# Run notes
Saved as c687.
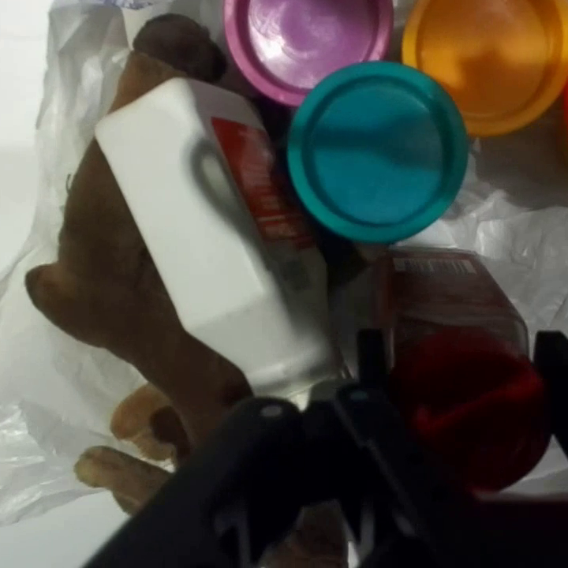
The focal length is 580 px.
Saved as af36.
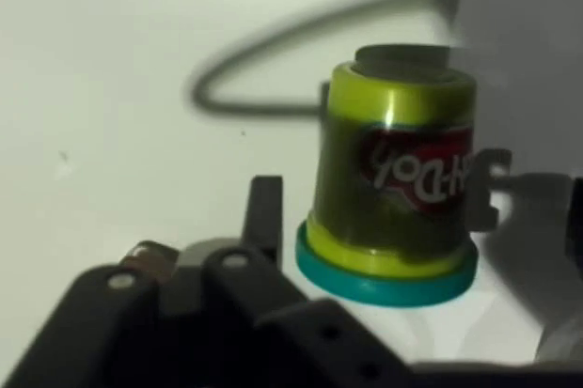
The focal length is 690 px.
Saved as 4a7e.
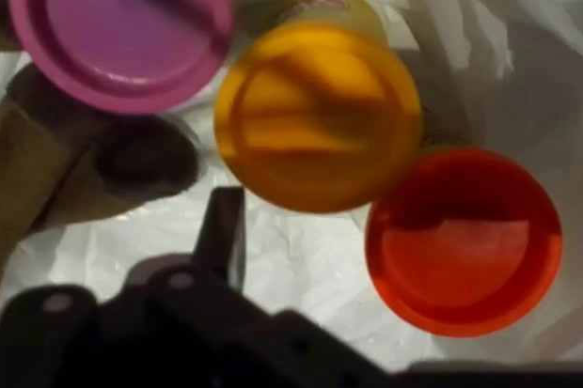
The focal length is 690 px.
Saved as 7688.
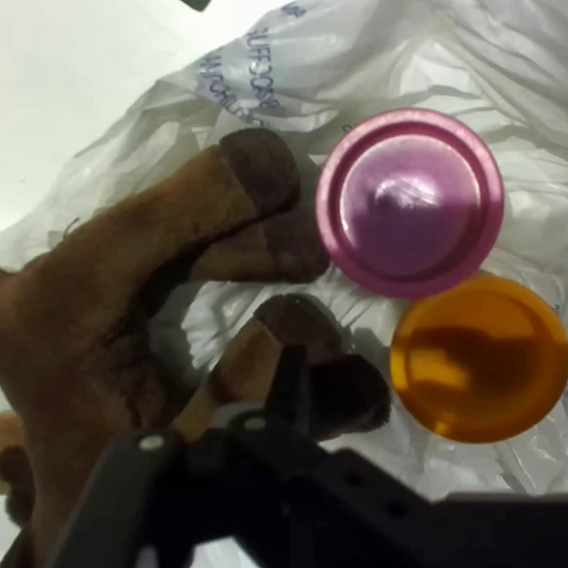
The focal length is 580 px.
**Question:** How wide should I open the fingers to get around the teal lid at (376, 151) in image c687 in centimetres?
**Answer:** I'd estimate 4.9 cm.

